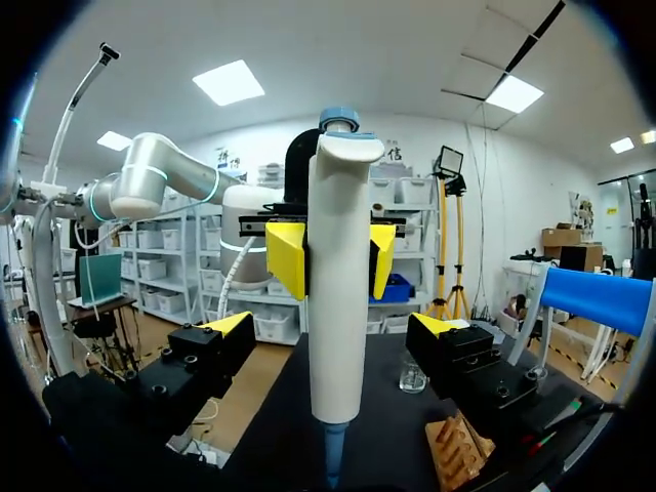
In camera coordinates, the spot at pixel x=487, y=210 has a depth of 2.170 meters.
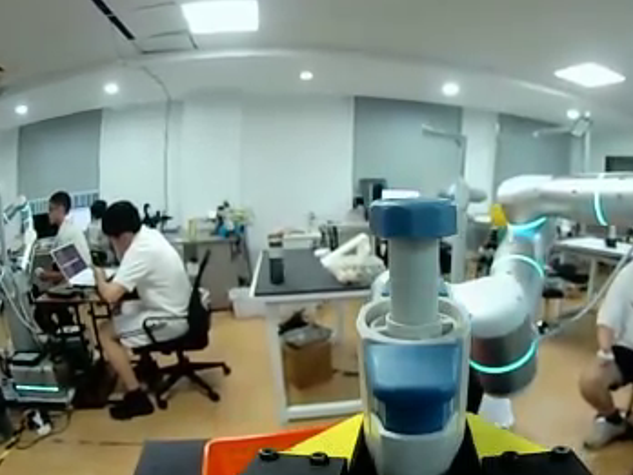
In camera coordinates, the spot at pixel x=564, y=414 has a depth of 1.709 meters.
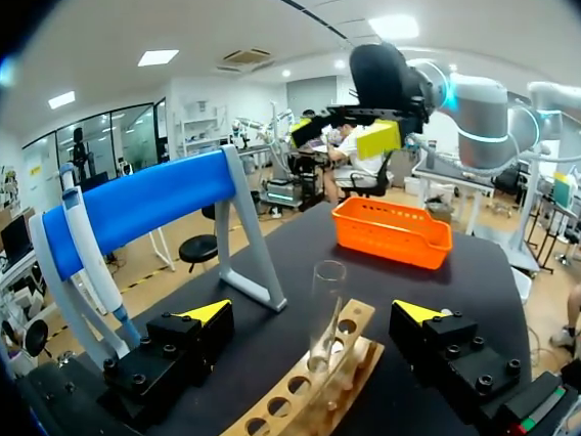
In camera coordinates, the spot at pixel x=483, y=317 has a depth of 0.250 meters.
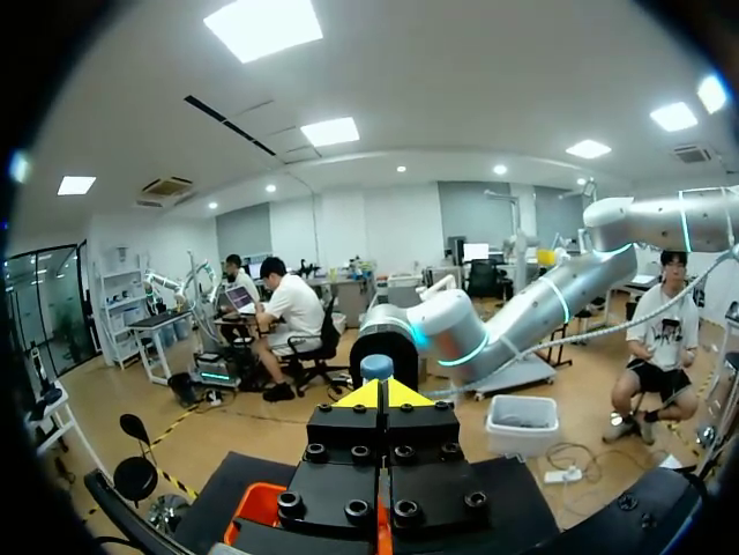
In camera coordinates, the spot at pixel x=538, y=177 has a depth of 4.006 meters.
